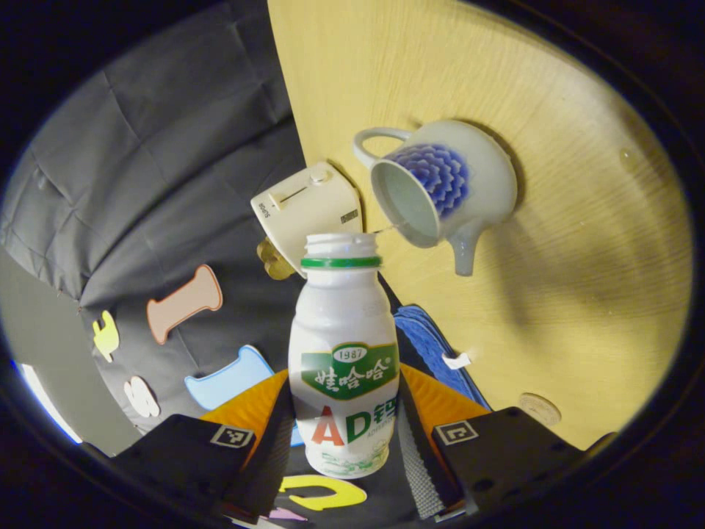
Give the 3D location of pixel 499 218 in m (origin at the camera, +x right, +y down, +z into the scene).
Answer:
(0.086, -0.031, 0.116)

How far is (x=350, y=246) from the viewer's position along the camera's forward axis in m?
0.099

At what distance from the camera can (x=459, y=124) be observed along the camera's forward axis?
0.100 m

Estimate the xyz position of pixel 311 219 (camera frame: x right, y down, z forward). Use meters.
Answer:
(-0.064, -0.082, 0.363)

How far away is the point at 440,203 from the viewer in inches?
3.92

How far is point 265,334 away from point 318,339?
0.501 metres

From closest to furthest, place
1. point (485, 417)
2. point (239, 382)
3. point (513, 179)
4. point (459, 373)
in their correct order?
point (485, 417), point (513, 179), point (459, 373), point (239, 382)

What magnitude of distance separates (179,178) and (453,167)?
71.9 cm

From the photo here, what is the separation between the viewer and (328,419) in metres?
0.088

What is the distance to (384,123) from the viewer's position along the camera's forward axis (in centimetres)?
18.9

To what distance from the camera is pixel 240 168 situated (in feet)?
1.740

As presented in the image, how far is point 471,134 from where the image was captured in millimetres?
96

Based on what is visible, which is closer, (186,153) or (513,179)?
(513,179)

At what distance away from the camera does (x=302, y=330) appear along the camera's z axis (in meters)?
0.097

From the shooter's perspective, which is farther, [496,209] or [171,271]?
[171,271]

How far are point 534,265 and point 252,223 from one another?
0.598 meters

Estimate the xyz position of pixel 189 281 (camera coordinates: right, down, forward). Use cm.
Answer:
(-47.6, 5.3, 56.9)

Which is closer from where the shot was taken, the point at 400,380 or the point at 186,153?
the point at 400,380

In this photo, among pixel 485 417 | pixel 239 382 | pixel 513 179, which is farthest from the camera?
pixel 239 382

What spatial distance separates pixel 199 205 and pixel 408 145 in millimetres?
603

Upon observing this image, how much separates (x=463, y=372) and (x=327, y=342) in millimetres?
427

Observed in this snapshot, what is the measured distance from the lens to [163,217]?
49.6 centimetres

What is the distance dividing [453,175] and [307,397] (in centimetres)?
13.7
